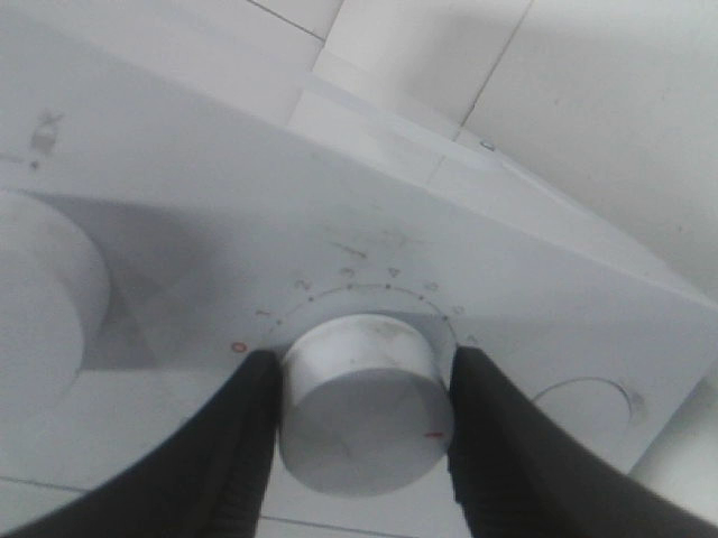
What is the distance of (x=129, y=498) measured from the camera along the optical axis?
0.07 meters

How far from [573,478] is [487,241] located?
0.05 m

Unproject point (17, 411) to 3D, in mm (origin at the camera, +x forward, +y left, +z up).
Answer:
(100, 60, -29)

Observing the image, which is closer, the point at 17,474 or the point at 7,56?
the point at 7,56

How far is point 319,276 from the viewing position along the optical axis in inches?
4.52

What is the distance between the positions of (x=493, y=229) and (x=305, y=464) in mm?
60

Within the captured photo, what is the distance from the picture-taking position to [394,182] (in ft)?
0.36

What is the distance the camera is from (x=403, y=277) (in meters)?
0.12

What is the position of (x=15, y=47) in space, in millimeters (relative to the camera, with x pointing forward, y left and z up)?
(89, 54, 32)

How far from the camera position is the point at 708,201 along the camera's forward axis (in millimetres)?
188

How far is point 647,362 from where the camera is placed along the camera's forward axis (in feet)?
0.46

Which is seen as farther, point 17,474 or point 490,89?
point 490,89

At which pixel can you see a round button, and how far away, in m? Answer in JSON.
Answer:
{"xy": [585, 405], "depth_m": 0.143}

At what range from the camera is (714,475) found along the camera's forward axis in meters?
0.15

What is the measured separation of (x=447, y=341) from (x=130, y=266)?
0.226ft

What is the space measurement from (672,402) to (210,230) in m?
0.13

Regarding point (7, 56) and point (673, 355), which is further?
point (673, 355)

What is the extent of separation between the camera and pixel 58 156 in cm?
9.7
